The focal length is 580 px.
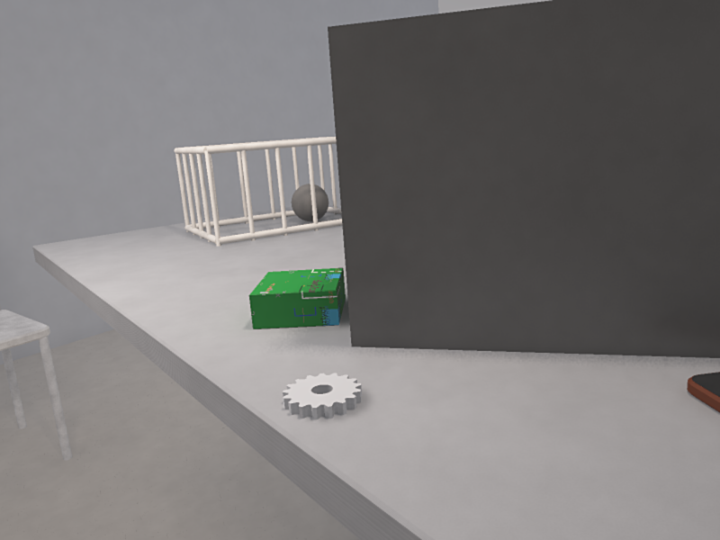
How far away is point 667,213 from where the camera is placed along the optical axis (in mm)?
352

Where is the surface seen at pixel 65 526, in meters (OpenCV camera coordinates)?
(-0.808, 0.704, 1.594)

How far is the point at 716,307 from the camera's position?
1.175 feet

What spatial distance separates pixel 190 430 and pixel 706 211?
78.98 inches

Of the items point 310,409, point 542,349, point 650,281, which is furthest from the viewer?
point 542,349

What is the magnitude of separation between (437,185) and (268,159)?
0.739 metres

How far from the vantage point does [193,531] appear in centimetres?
154.0

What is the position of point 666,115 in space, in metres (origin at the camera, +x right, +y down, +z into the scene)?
(0.179, -0.090, 0.340)

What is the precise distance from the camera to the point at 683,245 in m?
0.354

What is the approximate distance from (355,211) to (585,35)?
17.7 centimetres

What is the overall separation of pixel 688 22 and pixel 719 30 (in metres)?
0.017

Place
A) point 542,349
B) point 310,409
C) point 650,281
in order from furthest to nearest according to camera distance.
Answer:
point 542,349 > point 650,281 > point 310,409

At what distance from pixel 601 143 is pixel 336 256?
1.400 ft

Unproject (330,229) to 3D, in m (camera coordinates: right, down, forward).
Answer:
(-0.047, -0.065, 0.940)

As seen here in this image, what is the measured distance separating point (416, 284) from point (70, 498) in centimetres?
173.0

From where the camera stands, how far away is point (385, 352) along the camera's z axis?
41.2 cm

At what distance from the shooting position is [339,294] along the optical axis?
0.493 meters

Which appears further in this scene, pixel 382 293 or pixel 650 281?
pixel 382 293

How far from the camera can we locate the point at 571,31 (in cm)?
34.1

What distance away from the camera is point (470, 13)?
13.88 inches

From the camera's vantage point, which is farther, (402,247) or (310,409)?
(402,247)

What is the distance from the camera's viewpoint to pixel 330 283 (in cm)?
48.7
